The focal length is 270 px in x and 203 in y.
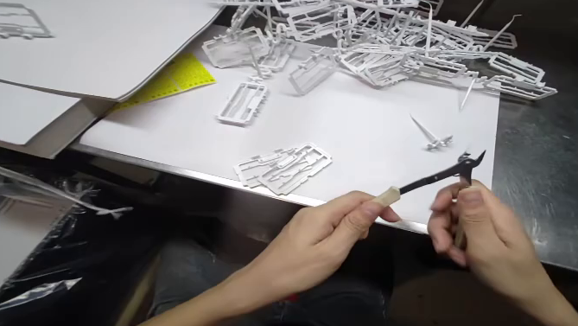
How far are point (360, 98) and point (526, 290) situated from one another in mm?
327

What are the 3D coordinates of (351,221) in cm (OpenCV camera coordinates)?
(4.9, 5.9, 20.3)

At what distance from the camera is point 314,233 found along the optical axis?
0.199 m

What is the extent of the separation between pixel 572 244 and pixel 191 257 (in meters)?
0.597

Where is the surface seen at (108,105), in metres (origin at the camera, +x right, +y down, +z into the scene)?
(-0.223, -0.096, 0.397)

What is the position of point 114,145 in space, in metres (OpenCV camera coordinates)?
(-0.202, -0.027, 0.368)

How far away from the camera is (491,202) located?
0.188m

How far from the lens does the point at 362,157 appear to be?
1.072 feet

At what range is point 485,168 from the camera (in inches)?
12.30

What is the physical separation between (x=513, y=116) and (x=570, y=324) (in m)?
0.331

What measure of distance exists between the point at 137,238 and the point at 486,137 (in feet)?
1.922

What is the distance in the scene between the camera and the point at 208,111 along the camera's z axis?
0.384 metres

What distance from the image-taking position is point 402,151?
0.326 m

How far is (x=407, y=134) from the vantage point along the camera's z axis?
341 mm

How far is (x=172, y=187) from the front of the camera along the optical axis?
1.196 meters

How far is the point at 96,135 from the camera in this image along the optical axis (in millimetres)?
378

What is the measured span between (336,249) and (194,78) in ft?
1.193

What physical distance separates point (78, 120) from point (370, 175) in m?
0.357
